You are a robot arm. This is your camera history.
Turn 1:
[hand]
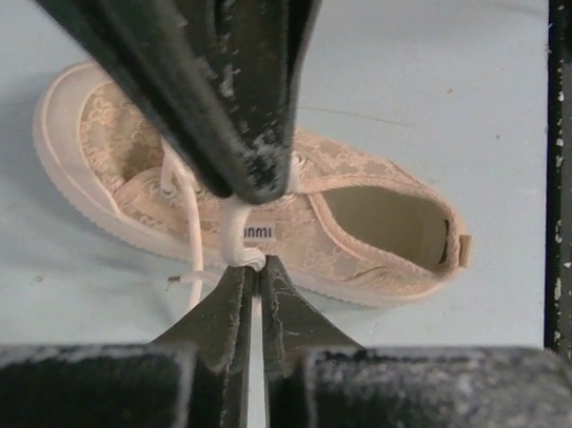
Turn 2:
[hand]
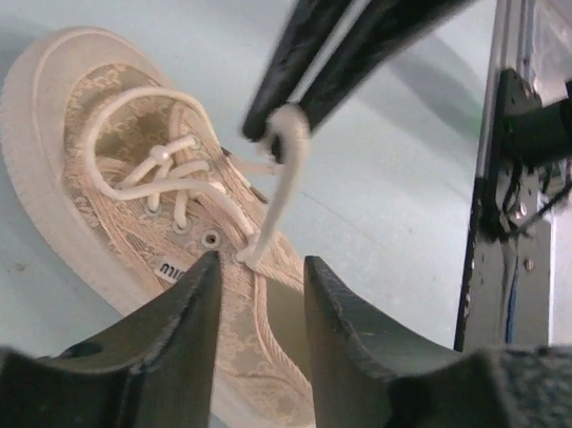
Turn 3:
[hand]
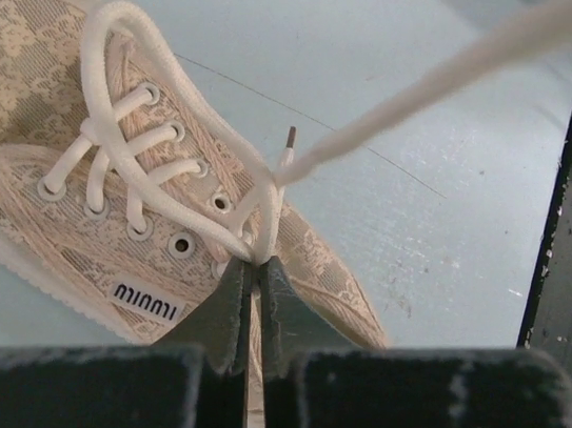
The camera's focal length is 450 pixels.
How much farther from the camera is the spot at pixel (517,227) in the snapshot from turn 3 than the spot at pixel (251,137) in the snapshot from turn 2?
0.218m
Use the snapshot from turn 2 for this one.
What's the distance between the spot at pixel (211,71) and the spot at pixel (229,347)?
Around 0.195m
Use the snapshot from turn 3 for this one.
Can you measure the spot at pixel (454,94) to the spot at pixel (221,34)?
Around 0.159m
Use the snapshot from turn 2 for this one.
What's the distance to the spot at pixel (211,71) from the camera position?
Around 0.314m
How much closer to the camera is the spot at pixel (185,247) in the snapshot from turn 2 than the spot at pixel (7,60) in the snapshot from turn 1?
0.068m
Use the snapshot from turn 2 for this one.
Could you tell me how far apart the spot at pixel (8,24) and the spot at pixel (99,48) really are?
Around 0.072m
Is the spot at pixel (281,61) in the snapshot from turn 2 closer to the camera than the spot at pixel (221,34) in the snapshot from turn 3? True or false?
True
